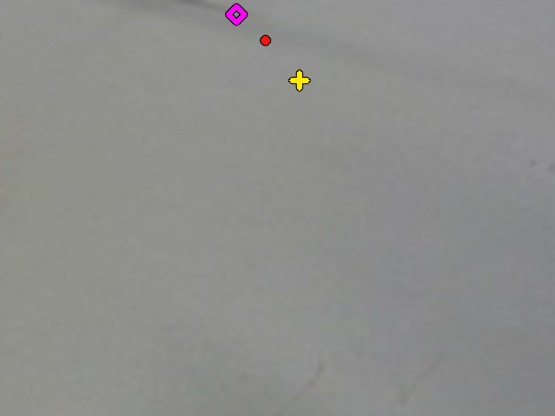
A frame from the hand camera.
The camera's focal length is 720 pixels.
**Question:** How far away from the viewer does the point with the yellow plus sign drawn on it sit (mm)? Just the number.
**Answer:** 235

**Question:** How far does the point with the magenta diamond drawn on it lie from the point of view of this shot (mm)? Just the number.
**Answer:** 269

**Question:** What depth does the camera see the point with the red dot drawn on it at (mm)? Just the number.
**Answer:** 254

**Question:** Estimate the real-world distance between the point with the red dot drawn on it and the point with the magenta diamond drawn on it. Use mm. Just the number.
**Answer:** 23

